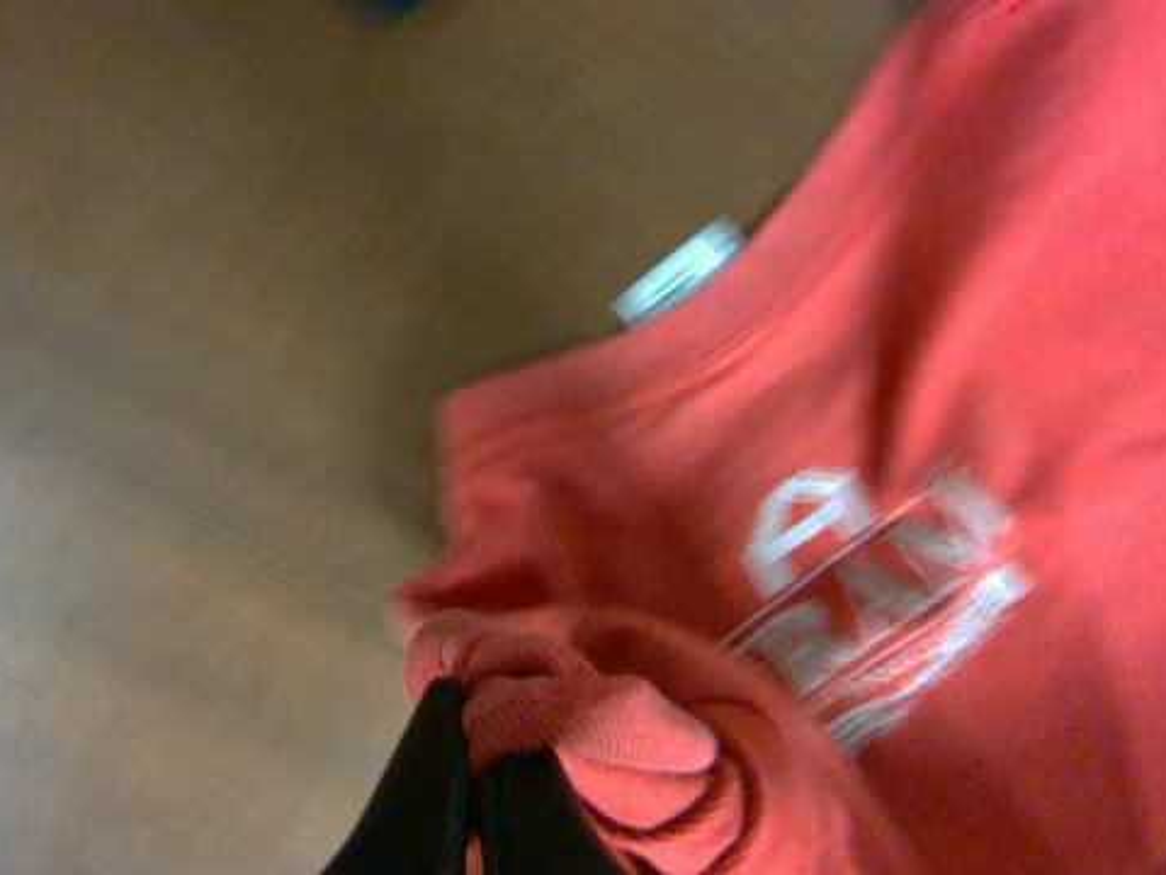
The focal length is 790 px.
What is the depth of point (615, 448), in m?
0.236
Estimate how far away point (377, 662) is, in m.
0.243
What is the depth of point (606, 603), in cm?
22.9
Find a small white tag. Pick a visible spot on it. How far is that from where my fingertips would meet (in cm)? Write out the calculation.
Where the fingertips would meet: pixel (474, 718), depth ≈ 9.5 cm
Small white tag: pixel (700, 258), depth ≈ 23.4 cm
Forward = object depth - fingertip depth = 23.4 - 9.5 = 13.9 cm
Right of the fingertips ≈ 6.6 cm
Down from the fingertips ≈ -8.7 cm
Distance = √(forward² + right² + down²) = √(13.9² + 6.6² + (-8.7)²) = 17.7 cm
